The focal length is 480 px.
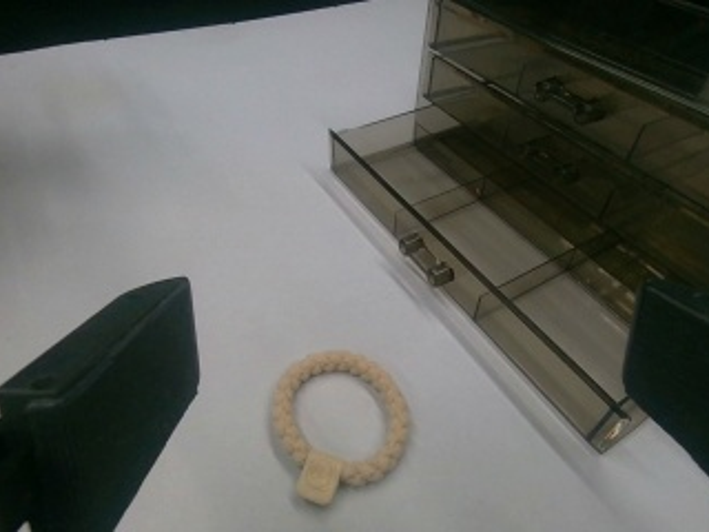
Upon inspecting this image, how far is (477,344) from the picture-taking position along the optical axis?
22.8 centimetres

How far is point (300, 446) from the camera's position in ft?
0.603

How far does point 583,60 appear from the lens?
21.4cm

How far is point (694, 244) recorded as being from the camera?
0.657 feet

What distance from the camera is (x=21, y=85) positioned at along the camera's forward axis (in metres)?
0.395

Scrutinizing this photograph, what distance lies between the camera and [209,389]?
206 mm

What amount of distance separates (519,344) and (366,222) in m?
0.118

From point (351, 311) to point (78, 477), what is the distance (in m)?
0.186

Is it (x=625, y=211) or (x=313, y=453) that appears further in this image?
(x=625, y=211)

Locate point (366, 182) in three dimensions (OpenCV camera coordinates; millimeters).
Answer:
(7, -49, 287)

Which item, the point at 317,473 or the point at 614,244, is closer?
the point at 317,473

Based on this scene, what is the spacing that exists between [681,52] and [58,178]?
1.291ft

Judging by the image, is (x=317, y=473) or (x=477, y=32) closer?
(x=317, y=473)

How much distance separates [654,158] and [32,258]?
12.07 inches

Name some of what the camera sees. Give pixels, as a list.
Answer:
- open drawer (488,275)
- bracelet (340,431)

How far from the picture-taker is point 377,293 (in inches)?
9.81

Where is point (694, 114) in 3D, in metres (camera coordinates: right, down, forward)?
(0.131, -0.058, 0.183)

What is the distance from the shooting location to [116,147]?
0.337 metres
